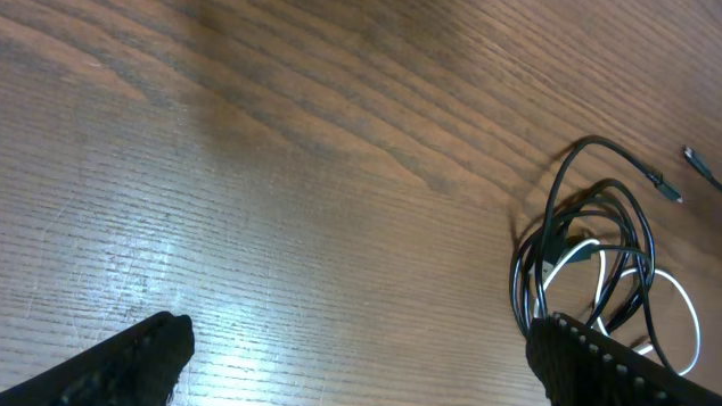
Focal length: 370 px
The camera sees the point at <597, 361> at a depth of 0.073 meters.
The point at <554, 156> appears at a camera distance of 0.264 meters.
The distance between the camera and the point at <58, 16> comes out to 0.161 meters.
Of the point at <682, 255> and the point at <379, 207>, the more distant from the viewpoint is the point at <682, 255>.
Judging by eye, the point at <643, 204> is 0.307 meters from the camera.
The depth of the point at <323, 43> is 0.198 meters.
